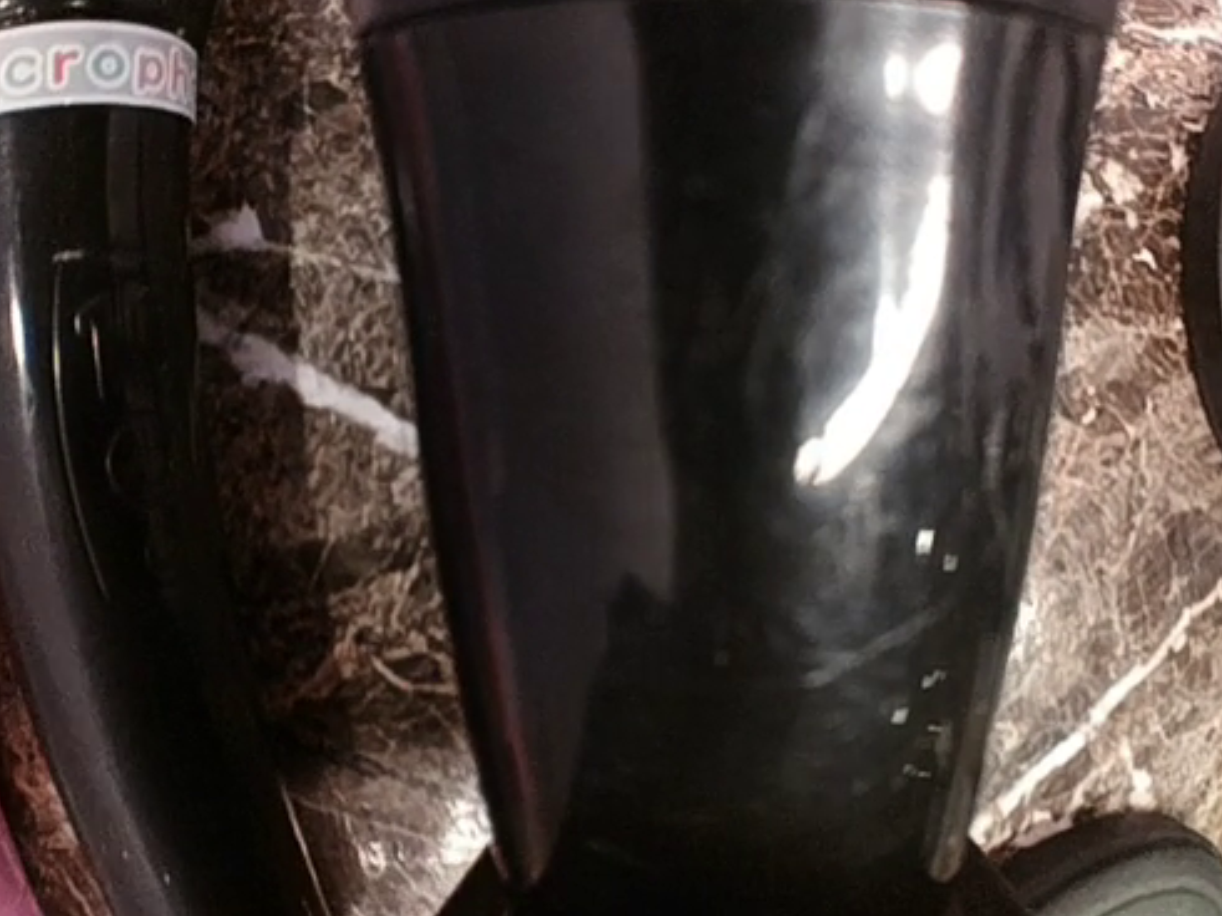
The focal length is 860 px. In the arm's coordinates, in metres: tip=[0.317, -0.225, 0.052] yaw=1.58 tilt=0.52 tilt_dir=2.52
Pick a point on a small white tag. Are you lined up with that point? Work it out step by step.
Small white tag: pixel (38, 65)
Going straight down, the gripper lands at: (647, 707)
Error right in the image ≈ -0.077 m
Error up in the image ≈ 0.089 m
Image right, in the arm's axes = (cos(yaw), sin(yaw)) = (cos(1.58), sin(1.58)) = (-0.009, 1.000)
Image up, in the arm's axes = (-sin(yaw), cos(yaw)) = (-1.000, -0.009)
Move = error right · image right + error up · image up = -0.077 · (-0.009, 1.000) + 0.089 · (-1.000, -0.009) = (-0.088, -0.078) m
Target = tip + move = (0.317, -0.225) + (-0.088, -0.078) = (0.229, -0.303) m
Length of the move = √((-0.088)² + (-0.078)²) = 0.118 m
Lined up (within 0.02 m)? 0.118 ≥ 0.02, so no
